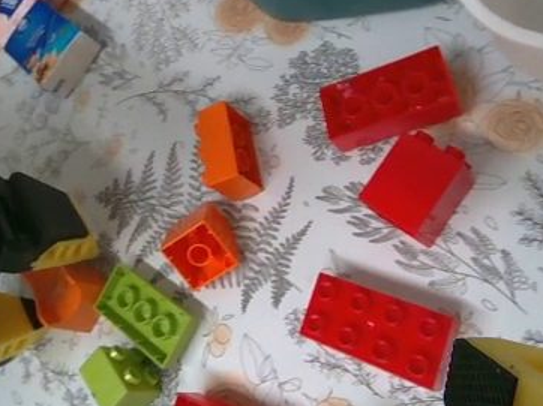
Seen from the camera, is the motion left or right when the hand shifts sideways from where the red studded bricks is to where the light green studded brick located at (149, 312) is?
left
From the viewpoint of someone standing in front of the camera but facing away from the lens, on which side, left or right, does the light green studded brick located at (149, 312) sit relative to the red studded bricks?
left
